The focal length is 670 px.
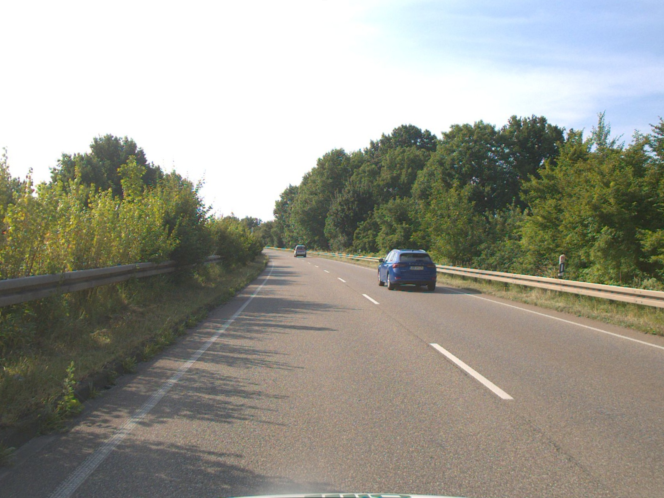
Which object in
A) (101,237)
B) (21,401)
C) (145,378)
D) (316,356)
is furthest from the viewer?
(101,237)

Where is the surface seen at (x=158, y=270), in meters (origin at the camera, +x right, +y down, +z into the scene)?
(-4.12, 0.50, 15.88)

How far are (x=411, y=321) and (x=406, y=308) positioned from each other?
10.1 ft

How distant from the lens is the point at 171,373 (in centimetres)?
821

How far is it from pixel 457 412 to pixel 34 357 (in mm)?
4598

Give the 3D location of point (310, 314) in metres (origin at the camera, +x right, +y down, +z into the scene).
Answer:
(-0.50, 1.43, 15.30)

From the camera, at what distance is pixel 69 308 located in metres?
9.07

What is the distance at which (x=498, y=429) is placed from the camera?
18.8 feet

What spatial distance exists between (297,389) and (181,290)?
11253 mm

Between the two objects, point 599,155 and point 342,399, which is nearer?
point 342,399

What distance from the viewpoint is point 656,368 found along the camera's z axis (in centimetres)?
881

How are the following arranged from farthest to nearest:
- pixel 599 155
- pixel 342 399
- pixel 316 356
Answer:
pixel 599 155, pixel 316 356, pixel 342 399

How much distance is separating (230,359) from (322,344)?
1966 millimetres

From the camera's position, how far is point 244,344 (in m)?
10.5

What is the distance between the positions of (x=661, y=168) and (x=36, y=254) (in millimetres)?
17486

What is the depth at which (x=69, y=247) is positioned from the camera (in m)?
9.74

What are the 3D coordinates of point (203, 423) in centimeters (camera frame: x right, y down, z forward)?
(-112, 145, 583)

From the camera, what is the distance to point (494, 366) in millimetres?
8704

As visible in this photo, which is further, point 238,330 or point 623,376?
point 238,330

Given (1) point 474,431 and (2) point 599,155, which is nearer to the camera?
(1) point 474,431

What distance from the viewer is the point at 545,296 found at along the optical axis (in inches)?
749

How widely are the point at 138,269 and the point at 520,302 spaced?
10.7 m

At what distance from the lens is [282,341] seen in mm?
10829
